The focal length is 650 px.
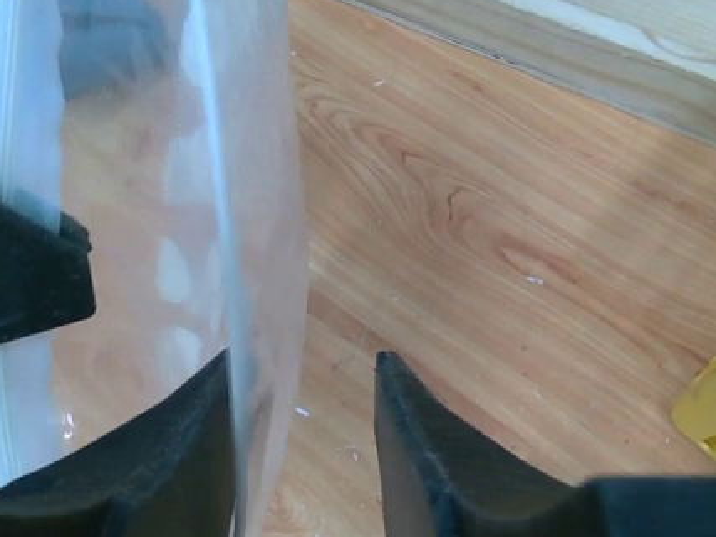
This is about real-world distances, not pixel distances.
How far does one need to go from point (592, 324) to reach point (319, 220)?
6.66 inches

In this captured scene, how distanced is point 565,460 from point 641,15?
0.955ft

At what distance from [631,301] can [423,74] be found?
193 mm

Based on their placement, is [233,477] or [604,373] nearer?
[233,477]

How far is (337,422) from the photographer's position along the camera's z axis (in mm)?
355

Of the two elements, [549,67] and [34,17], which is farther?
[549,67]

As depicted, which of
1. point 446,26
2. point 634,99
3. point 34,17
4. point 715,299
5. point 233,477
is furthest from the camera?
point 446,26

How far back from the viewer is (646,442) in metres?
0.342

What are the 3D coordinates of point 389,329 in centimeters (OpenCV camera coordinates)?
(1.8, 3.5, 37.3)

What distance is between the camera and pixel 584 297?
0.372m

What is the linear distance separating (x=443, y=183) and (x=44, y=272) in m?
0.319

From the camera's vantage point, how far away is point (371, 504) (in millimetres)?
339

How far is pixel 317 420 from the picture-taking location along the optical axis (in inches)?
14.02

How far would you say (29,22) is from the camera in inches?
3.95

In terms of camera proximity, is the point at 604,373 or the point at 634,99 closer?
the point at 604,373

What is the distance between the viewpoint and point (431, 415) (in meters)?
0.104

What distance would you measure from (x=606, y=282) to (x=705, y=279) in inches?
2.15

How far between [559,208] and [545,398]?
0.114 metres

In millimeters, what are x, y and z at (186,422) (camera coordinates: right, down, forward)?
(-26, 24, 99)

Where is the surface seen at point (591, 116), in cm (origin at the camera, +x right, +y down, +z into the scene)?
(14.6, -9.5, 41.4)

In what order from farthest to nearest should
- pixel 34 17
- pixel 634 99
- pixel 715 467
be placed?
1. pixel 634 99
2. pixel 715 467
3. pixel 34 17

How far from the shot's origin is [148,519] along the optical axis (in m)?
0.072

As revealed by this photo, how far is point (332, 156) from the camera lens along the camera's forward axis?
1.364 feet
